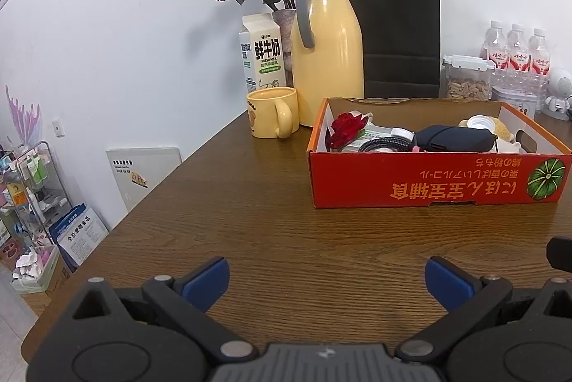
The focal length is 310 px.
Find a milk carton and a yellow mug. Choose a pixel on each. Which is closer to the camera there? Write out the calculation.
Milk carton: pixel (260, 38), depth ≈ 58.8 cm
Yellow mug: pixel (273, 116), depth ≈ 53.0 cm
Depths: 53.0 < 58.8
Closer: yellow mug
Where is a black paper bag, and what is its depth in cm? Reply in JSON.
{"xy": [395, 3], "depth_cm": 56.9}
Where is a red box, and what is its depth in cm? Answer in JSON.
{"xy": [344, 180], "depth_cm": 32.8}
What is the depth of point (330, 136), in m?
0.441
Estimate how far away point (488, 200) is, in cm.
33.0
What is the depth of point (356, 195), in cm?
33.8
